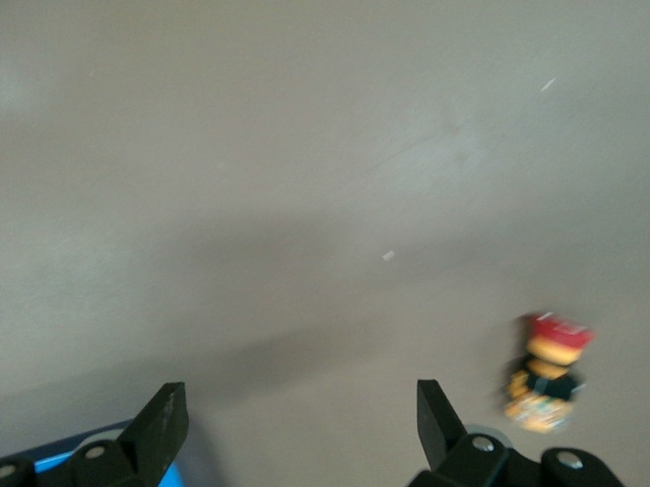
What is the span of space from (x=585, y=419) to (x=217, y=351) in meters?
0.293

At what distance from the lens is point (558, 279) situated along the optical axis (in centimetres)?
29.5

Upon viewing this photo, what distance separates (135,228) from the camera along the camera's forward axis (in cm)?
28.7

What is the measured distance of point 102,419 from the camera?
301 mm

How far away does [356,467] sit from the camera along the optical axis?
308 mm

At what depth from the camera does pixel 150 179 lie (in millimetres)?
284

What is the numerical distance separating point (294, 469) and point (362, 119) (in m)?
0.274

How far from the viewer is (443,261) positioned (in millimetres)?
293

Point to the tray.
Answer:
(60,458)

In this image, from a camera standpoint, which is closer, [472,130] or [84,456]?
[84,456]

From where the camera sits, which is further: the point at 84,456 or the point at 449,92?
the point at 449,92

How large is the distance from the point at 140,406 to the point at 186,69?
0.833 feet

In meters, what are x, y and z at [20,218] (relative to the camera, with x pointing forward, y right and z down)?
(0.285, -0.224, -0.019)

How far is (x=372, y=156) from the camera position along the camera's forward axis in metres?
0.284

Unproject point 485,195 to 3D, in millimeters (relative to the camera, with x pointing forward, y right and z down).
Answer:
(288, 117, -37)

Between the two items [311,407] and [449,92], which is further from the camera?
[311,407]

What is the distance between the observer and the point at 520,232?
291 millimetres

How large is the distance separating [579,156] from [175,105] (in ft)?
0.970
